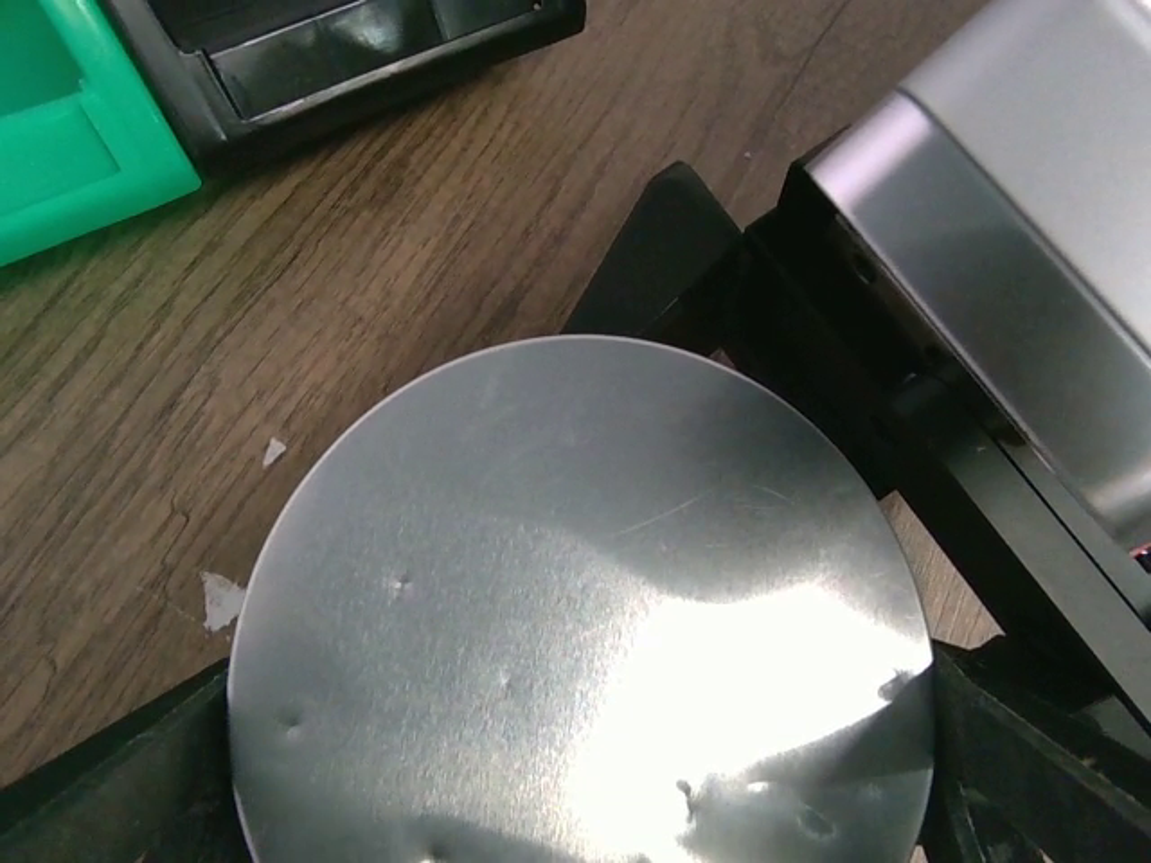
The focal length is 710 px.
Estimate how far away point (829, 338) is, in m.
0.117
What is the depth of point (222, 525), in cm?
18.3
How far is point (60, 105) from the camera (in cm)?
16.7
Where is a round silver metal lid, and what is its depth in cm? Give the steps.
Pixel: (581, 606)
Opposite edges: (249, 599), (918, 599)
Span in pixels = 918 − 249 = 669 px
Actual span ≈ 7.9 cm
Depth = focal length × actual span / span in pixels = 710 × 7.9 / 669 = 8.4 cm
